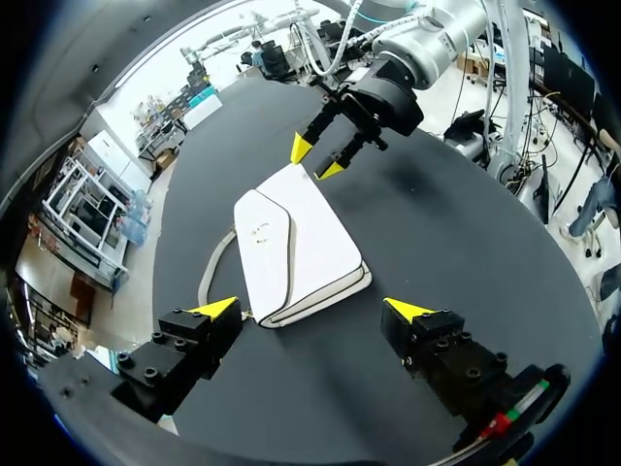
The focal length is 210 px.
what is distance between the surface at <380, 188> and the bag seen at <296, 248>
~16 cm
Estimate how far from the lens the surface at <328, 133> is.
~43 cm
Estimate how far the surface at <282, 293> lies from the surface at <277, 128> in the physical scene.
~50 cm
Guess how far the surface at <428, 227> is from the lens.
~23 cm
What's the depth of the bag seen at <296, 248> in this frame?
~22 cm
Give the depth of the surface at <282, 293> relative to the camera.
~20 cm
